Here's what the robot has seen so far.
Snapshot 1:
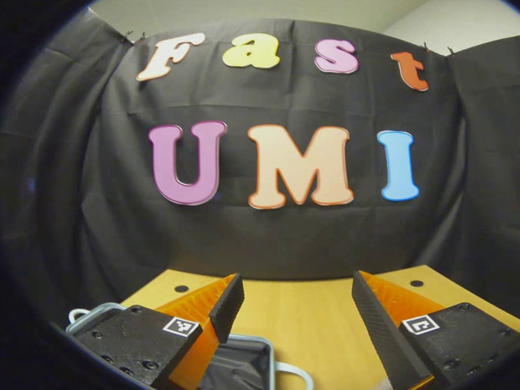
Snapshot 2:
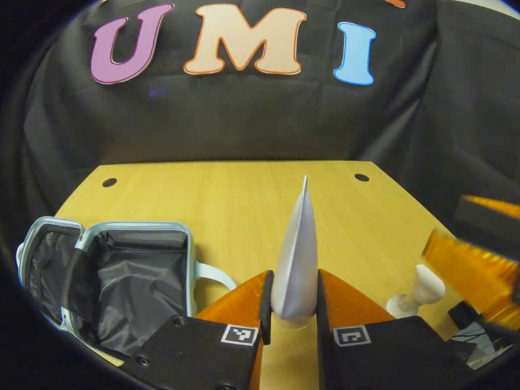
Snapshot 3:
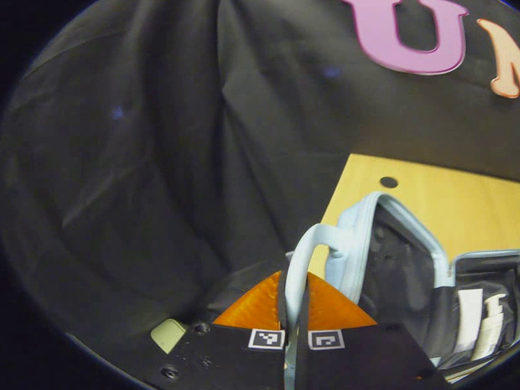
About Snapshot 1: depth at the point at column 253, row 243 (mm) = 665
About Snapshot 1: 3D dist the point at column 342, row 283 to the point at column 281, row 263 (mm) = 224
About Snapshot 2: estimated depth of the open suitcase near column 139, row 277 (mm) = 280
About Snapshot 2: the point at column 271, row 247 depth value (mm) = 380
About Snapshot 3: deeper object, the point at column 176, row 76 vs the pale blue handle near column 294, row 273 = point at column 176, row 76
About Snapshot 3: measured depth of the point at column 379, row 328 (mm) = 56
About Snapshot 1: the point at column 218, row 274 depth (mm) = 695
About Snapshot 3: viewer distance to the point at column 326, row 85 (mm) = 473
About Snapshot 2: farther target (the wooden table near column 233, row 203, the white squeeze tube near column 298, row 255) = wooden table
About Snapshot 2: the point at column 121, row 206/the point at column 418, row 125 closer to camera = point at column 121, row 206
